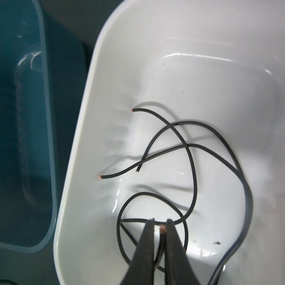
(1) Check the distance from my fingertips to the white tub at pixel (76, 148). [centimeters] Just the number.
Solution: 8.7
